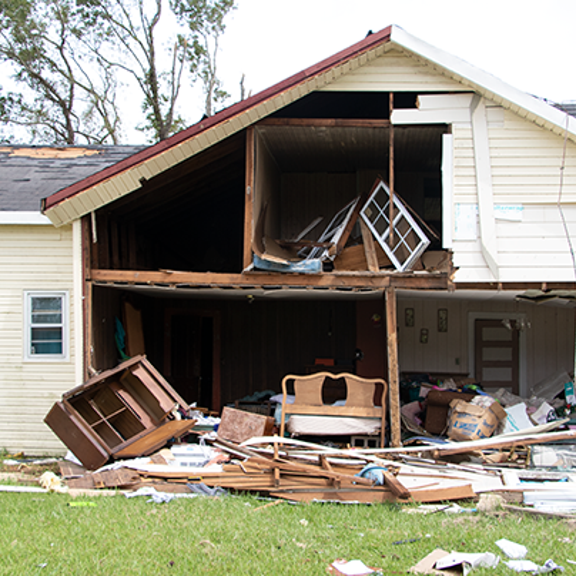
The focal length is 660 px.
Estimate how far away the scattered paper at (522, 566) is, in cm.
490.6
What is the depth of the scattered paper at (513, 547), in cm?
523.4
